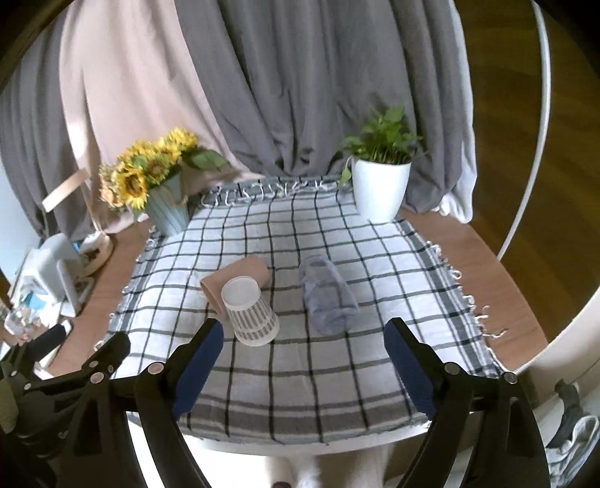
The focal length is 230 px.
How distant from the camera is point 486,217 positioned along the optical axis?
0.442 metres

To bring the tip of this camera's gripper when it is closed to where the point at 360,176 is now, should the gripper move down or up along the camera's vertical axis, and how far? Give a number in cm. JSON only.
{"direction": "up", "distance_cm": 21.5}

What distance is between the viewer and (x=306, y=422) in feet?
0.780

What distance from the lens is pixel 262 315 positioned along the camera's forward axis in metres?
0.303

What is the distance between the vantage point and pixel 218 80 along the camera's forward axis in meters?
0.420

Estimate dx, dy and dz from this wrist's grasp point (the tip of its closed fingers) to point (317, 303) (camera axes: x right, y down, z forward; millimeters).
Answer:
(21, 36, 246)

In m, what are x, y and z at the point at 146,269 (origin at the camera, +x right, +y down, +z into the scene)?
(-0.380, 0.027, 0.468)

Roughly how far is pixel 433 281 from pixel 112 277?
767 millimetres

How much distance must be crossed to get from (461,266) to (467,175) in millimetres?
256

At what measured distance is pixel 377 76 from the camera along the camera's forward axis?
0.393 metres

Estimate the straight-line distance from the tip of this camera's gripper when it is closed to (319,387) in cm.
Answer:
19.8

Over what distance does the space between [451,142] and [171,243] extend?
2.451 feet

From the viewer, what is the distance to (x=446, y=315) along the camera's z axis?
1.076 ft

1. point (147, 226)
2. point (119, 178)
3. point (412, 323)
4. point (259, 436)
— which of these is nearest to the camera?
point (259, 436)

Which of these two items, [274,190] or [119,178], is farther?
[274,190]

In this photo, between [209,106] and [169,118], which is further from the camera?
[209,106]

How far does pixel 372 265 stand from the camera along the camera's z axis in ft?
1.408

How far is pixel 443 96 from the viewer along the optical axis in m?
0.349

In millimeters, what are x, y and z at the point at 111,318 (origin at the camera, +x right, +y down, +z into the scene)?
(-424, 131, 368)

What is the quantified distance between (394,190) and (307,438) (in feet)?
1.602

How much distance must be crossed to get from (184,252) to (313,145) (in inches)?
16.46

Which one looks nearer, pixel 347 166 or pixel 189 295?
pixel 189 295

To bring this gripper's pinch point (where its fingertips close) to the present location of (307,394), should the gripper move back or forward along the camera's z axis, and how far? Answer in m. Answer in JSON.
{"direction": "forward", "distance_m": 0.138}

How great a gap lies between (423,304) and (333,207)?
0.347m

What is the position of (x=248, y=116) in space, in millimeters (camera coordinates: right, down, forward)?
(-139, -358, 492)

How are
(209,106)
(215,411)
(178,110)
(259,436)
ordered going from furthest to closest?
(209,106) > (178,110) > (215,411) > (259,436)

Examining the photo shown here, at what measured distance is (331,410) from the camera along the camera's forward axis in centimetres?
24.7
